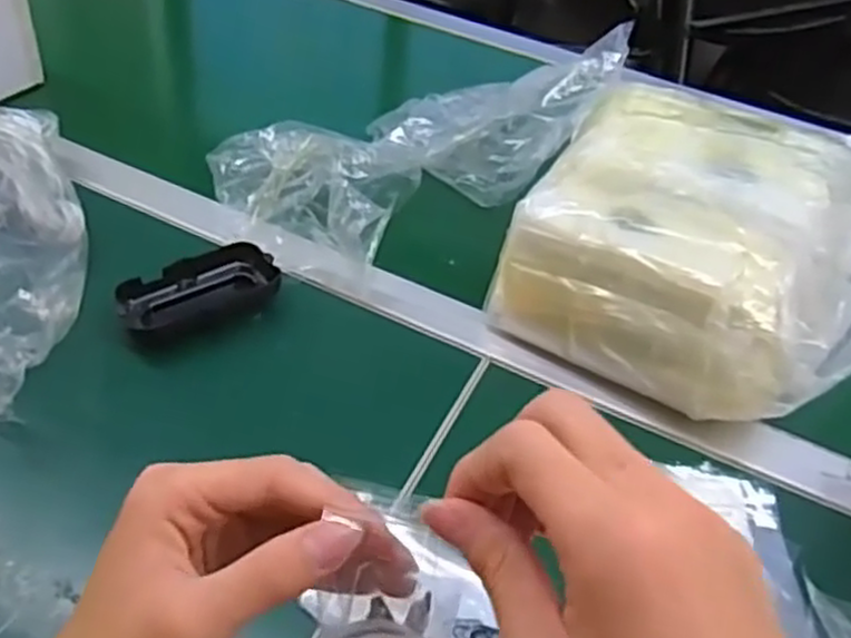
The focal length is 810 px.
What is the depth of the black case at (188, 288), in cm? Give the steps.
Edges: (122, 325), (277, 266)
Actual span ≈ 11.7 cm
Span in pixels = √((277 − 122)² + (325 − 266)²) = 166 px
Depth = focal length × actual span ÷ span in pixels = 810 × 11.7 ÷ 166 = 57.1 cm
